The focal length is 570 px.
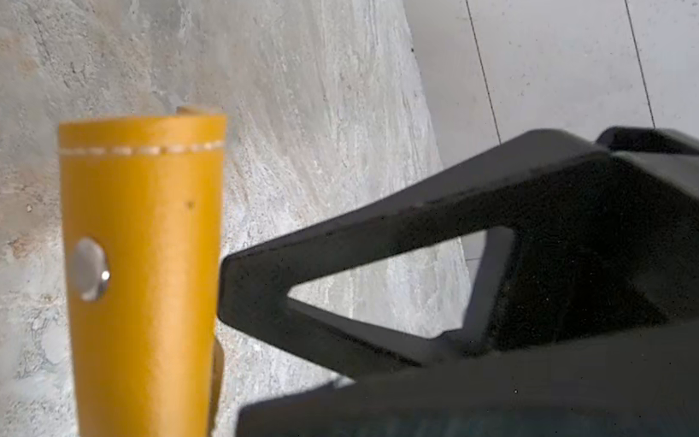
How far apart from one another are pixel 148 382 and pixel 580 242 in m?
0.104

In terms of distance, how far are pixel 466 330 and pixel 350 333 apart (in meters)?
0.028

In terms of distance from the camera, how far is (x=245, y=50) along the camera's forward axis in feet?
1.036

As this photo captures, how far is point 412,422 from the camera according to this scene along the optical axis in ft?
0.287

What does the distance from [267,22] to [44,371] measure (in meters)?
0.247

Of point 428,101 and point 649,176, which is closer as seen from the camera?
point 649,176

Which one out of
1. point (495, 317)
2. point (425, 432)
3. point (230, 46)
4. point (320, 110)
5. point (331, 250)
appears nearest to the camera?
point (425, 432)

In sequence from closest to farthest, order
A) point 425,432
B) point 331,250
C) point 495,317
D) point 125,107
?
point 425,432 < point 331,250 < point 495,317 < point 125,107

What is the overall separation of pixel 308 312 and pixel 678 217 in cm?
6.6

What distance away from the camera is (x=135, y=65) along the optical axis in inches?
8.87

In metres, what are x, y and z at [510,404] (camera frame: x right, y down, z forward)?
(0.019, 0.022, 0.087)

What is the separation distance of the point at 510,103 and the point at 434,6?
5.01 inches

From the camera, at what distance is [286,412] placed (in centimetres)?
8.8

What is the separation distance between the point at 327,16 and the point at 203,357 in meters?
0.402

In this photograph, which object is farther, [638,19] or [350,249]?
[638,19]

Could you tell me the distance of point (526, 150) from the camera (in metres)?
0.139

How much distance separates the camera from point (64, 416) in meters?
0.167

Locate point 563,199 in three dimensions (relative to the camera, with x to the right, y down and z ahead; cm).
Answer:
(3.9, -0.4, 13.6)

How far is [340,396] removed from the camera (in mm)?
90

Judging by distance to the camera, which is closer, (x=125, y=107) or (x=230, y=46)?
(x=125, y=107)

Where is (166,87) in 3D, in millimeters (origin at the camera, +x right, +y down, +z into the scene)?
(-80, -54, 244)

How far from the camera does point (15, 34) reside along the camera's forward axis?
0.550 ft

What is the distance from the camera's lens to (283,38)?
1.192 feet
